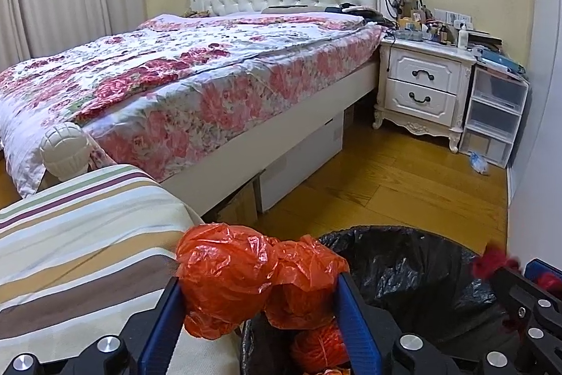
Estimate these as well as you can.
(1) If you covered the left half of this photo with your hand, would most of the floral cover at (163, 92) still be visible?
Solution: no
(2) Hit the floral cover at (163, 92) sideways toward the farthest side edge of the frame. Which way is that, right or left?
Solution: right
